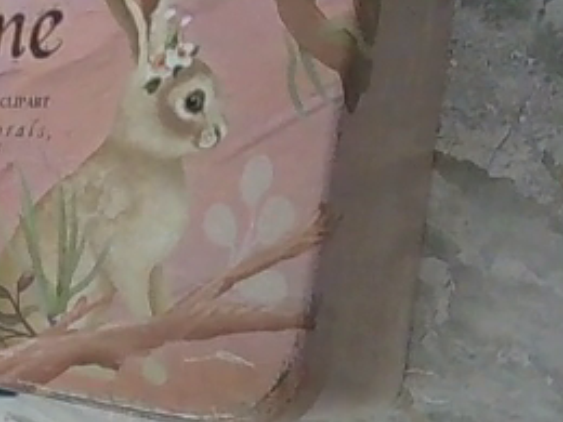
When pixel x=11, y=44 and pixel x=531, y=336 are compared by camera distance, the farther is pixel x=531, y=336.
The image puts pixel x=29, y=59 at a depth of 174 mm.
From the look of it, pixel x=85, y=247 is 159 mm from the camera.
The straight-line distance between pixel x=182, y=154 and pixel x=29, y=59 is 45 mm.
The actual distance between pixel x=11, y=44 and pixel x=531, y=336 is close to 138 mm.
Pixel x=308, y=349 lies at a distance from pixel x=332, y=16 of about 58 mm.
From the look of it, pixel x=308, y=349 is 142 mm from the camera.
